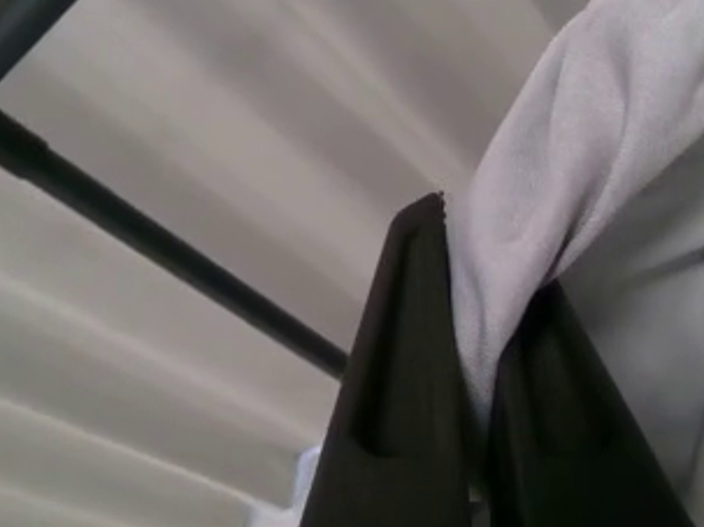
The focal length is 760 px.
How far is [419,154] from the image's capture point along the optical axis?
46.61 inches

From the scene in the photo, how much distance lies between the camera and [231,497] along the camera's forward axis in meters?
1.507

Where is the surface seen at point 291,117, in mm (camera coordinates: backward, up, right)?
(-1091, 213, -84)

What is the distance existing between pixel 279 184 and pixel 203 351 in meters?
0.343

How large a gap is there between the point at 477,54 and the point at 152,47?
0.472 meters

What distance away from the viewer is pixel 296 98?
1.076 meters

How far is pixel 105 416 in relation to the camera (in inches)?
51.75

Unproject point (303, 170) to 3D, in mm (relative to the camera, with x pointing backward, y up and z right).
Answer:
(-1149, 142, -70)

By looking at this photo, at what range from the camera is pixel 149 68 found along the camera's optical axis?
99.6cm

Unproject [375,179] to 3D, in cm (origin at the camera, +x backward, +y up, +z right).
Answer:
(-119.7, 13.4, 4.1)

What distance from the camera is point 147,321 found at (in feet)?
4.049

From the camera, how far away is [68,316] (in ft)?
3.889

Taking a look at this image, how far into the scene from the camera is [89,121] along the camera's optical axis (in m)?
1.015

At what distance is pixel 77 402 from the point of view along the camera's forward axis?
4.202 ft
